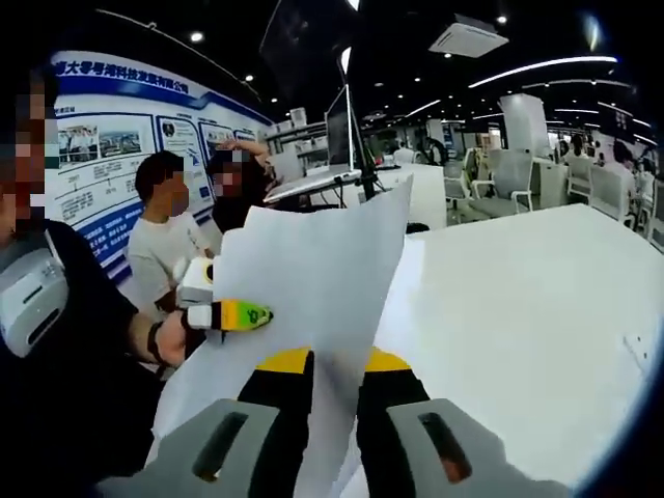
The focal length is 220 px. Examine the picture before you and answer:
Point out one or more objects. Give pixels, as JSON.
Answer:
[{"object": "table", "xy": [540, 311]}]

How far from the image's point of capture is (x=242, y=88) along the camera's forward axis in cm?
307.8

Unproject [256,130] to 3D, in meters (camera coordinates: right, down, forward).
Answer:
(-1.570, -2.539, 3.843)

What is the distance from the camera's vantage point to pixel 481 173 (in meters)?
1.81

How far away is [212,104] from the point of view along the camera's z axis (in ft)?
7.24

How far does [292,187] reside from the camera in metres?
0.61

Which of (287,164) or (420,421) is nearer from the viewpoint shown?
(420,421)

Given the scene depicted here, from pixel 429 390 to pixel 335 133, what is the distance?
72.5 cm

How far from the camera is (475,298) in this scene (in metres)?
0.24

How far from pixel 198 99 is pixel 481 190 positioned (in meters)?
3.49

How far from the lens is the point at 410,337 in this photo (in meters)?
0.22

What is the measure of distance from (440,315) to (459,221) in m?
2.46

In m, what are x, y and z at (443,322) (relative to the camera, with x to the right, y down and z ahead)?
(0.131, 0.082, 0.226)

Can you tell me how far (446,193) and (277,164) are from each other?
3.71 metres

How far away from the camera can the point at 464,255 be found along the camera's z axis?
1.128ft

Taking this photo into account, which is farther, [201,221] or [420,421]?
[201,221]

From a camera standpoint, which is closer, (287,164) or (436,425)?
(436,425)

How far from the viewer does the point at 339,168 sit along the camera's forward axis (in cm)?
60.1
